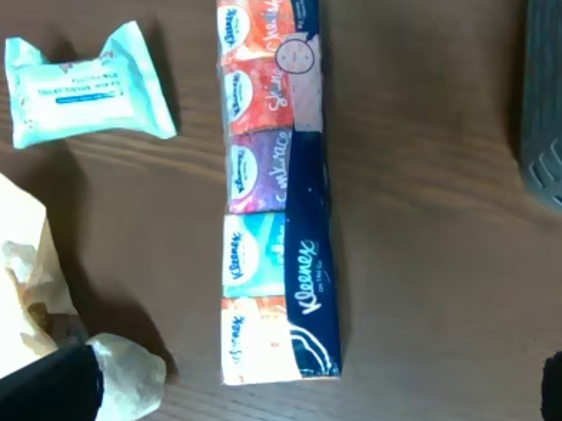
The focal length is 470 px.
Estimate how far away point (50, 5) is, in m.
0.403
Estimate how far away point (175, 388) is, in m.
0.334
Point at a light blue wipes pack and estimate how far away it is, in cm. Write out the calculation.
Position in the image: (90, 95)
Edges: (11, 94), (157, 79)
Apparent size = √((157 - 11)² + (94 - 79)²) = 147 px
Real size ≈ 10.7 cm
Distance from the camera = focal length × real size / apparent size = 470 × 10.7 / 147 = 34.2 cm
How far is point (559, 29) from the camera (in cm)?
26.7
